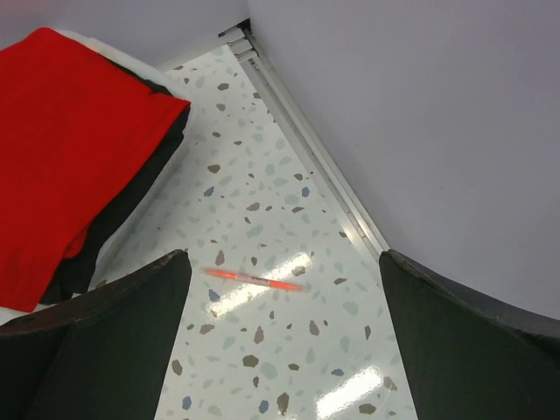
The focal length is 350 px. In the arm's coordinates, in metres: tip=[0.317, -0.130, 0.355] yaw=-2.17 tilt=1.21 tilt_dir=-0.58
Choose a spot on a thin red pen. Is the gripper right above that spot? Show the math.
Thin red pen: at (254, 280)
Going straight down, the gripper lands at: (297, 309)
Gap right in the picture: about -0.060 m
Gap up in the picture: about 0.039 m
Picture right, in the arm's axes = (cos(yaw), sin(yaw)) = (cos(-2.17), sin(-2.17)) = (-0.564, -0.826)
Picture up, in the arm's axes = (-sin(yaw), cos(yaw)) = (0.826, -0.564)
Move = gap right * picture right + gap up * picture up = -0.060 * (-0.564, -0.826) + 0.039 * (0.826, -0.564) = (0.066, 0.028) m
Goal = tip + move = (0.317, -0.130) + (0.066, 0.028) = (0.383, -0.102) m
Length of the move = sqrt(0.066^2 + 0.028^2) = 0.072 m
Lined up (within 0.02 m)? 0.072 >= 0.02, so no
